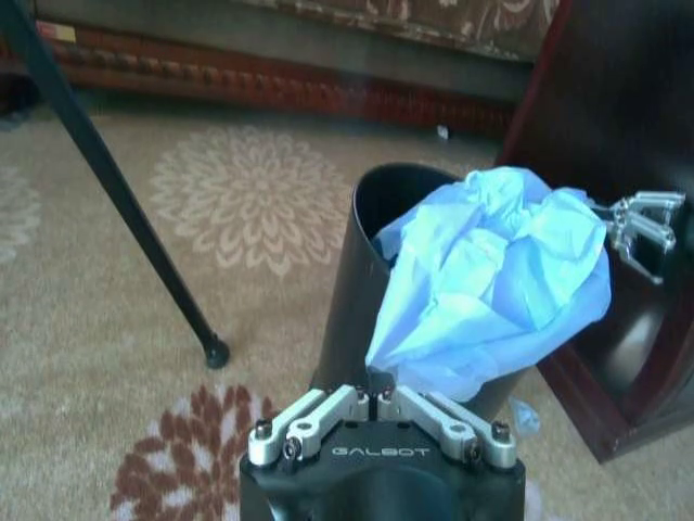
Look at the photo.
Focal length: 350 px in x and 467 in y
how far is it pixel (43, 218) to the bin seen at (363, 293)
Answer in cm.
Around 58.3 centimeters.
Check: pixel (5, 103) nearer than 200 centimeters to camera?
Yes.
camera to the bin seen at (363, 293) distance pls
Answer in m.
About 0.342 meters from the camera.
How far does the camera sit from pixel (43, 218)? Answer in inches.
23.0 inches, roughly.
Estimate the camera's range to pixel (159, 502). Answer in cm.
The camera is 39.4 centimeters from pixel (159, 502).
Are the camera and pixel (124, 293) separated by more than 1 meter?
No.
